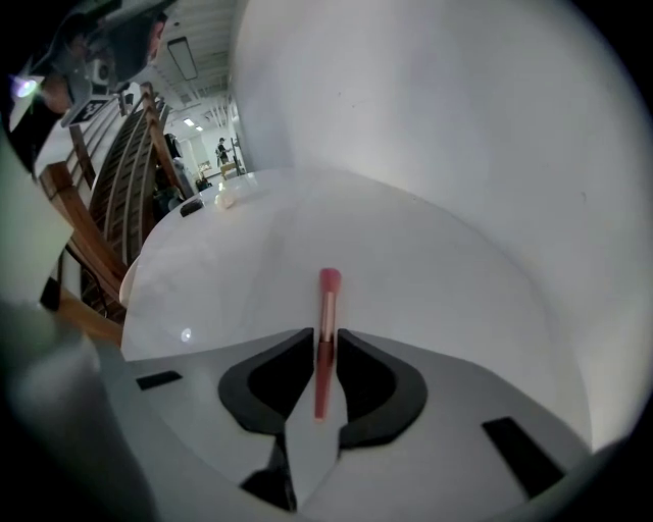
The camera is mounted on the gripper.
[request] Looking at this photo, what's the depth of the spot at pixel 358,120?
[reply] About 29.3 cm.
[request] How far is the spot at pixel 457,166 from the spot at pixel 282,164?
[reply] About 98.4 cm.
[request] What's the z-distance of the spot at pixel 457,166 from the camera?
[reply] About 18.1 cm.
[request] Find the depth of the spot at pixel 244,138.
[reply] About 165.1 cm.
[request] Am I right that the spot at pixel 392,181 is closer to the camera than the spot at pixel 409,171, or not?
[reply] No.
[request] Can you tell if the spot at pixel 282,164 is more than 200 cm away from the camera?
[reply] No.
